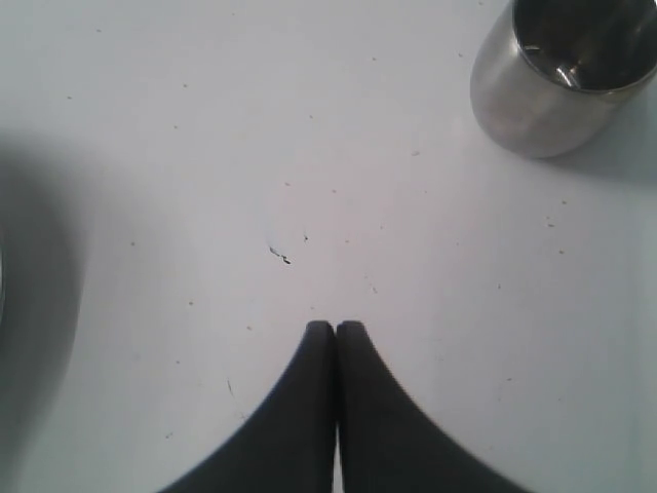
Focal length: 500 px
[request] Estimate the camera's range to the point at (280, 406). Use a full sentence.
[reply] The range from the camera to the point at (280, 406) is 8.1 cm.
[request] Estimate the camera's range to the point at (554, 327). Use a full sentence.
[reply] The range from the camera to the point at (554, 327) is 25.1 cm.
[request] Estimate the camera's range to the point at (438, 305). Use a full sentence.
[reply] The range from the camera to the point at (438, 305) is 25.6 cm.
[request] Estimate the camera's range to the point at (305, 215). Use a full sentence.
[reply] The range from the camera to the point at (305, 215) is 27.3 cm.
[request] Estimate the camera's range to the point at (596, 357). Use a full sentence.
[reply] The range from the camera to the point at (596, 357) is 24.7 cm.
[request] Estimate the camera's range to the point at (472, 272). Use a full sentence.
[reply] The range from the camera to the point at (472, 272) is 26.1 cm.
